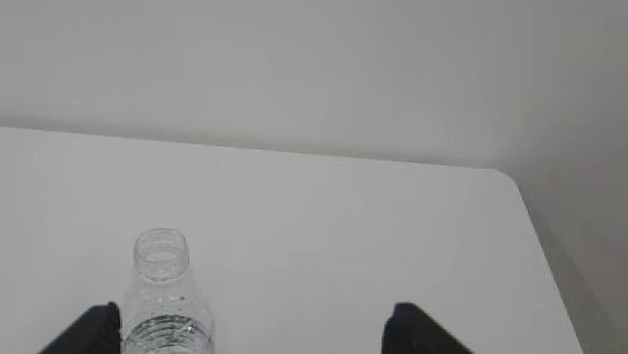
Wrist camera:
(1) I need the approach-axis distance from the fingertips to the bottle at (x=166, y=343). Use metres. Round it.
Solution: roughly 0.17 metres
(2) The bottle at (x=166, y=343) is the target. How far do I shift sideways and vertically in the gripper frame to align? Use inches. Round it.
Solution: left by 2 inches, down by 5 inches
